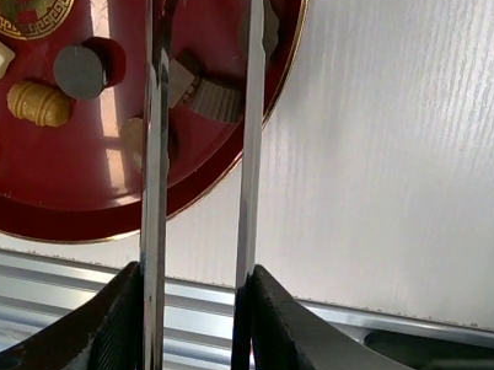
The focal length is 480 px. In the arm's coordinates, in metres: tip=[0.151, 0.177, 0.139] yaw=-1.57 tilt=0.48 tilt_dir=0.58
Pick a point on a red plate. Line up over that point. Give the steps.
Red plate: pixel (64, 183)
Where the gripper would land: (264, 146)
Offset right in the image ≈ -0.123 m
Offset up in the image ≈ -0.035 m
Image right, in the arm's axes = (cos(yaw), sin(yaw)) = (cos(-1.57), sin(-1.57)) = (0.001, -1.000)
Image up, in the arm's axes = (-sin(yaw), cos(yaw)) = (1.000, 0.001)
Move = offset right × image right + offset up × image up = -0.123 × (0.001, -1.000) + (-0.035) × (1.000, 0.001) = (-0.035, 0.123) m
New position = tip + move = (0.151, 0.177) + (-0.035, 0.123) = (0.116, 0.300) m
Distance to move = √((-0.035)² + 0.123²) = 0.128 m
Lined up before moving (within 0.02 m)? 0.128 ≥ 0.02, so no
